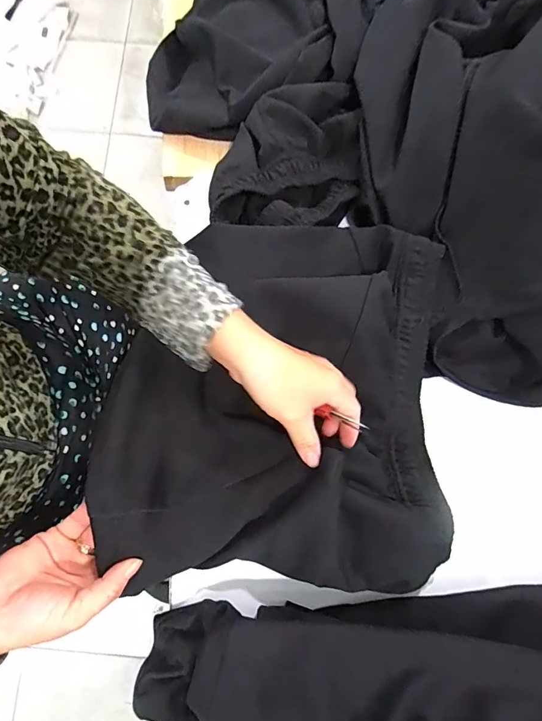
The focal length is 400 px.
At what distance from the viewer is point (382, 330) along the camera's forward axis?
1.265 feet

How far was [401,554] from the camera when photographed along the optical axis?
1.097 ft

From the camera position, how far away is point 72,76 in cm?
146.5

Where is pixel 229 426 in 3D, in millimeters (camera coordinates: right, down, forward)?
(-41, 64, 372)

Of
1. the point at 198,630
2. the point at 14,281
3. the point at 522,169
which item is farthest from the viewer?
the point at 14,281

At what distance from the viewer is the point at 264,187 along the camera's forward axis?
428mm

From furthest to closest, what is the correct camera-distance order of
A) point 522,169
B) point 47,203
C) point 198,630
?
point 522,169 > point 198,630 > point 47,203

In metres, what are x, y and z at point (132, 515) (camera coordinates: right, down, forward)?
(-0.112, 0.126, 0.303)

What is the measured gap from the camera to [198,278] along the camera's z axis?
0.32 m

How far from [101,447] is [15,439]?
0.09 metres

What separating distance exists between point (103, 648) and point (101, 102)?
171.8 cm

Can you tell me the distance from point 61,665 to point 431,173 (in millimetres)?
1261

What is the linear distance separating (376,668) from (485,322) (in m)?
0.32

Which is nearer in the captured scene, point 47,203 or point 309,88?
point 47,203

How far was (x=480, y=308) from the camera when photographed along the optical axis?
0.42m

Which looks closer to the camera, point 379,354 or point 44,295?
point 379,354

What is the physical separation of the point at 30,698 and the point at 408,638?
110.2 centimetres

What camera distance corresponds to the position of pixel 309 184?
1.450ft

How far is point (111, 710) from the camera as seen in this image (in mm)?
875

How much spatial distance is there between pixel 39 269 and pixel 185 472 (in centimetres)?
21.7

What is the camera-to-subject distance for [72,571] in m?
0.29

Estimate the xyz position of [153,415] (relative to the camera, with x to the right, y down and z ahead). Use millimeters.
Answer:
(-110, 52, 358)

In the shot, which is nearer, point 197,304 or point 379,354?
point 197,304
